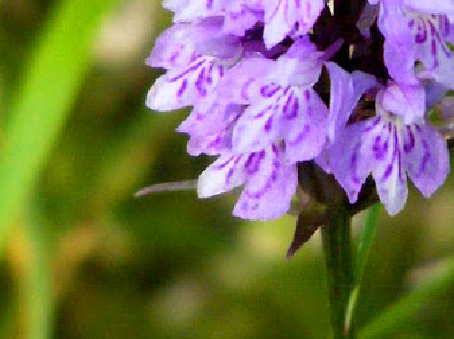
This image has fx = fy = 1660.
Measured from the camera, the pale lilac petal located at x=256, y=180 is 20.0 centimeters away.
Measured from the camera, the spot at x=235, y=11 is 20.0 centimeters away.
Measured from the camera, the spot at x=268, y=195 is 19.7 centimeters away.
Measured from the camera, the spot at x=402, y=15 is 19.0 centimeters away.
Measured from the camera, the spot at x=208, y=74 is 20.7 centimeters away.
